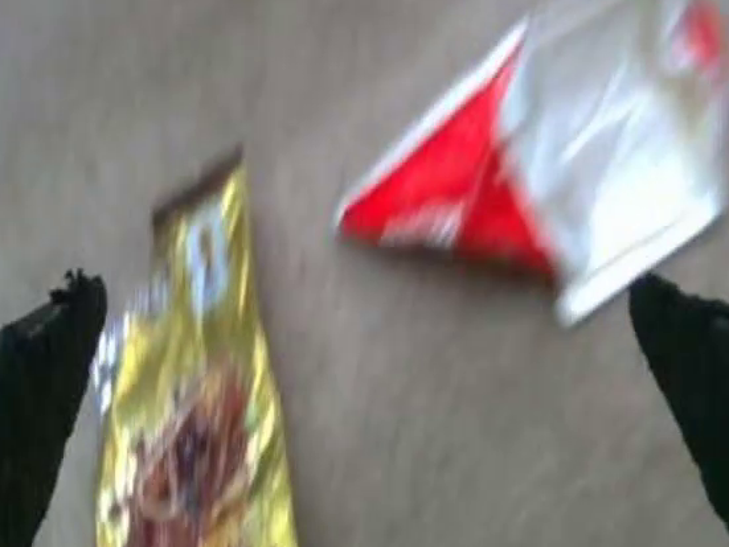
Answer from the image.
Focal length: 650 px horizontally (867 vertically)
[request] The spot at (551,389) — depth? Report lengths in millimeters.
[reply] About 225 mm.
[request] Which is closer to where the photo was taken from, the spot at (576,518) or the packet at (569,149)?
[reply] The spot at (576,518).
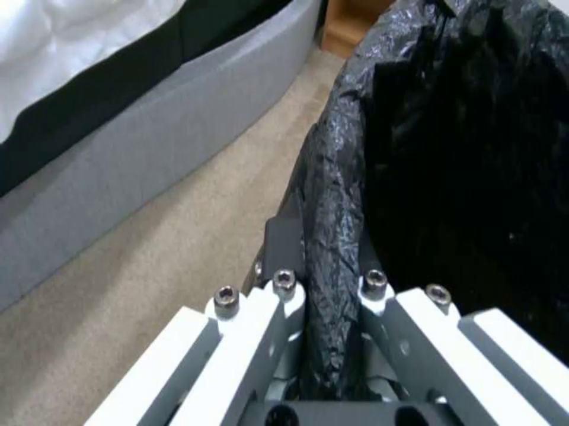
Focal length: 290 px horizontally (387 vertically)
[request] The trash bin at (462,148) — depth? Report lengths in millimeters.
[reply] About 191 mm.
[request] Which is closer to where the photo was taken from, the spot at (38,64) or the spot at (183,58)?
[reply] The spot at (38,64).
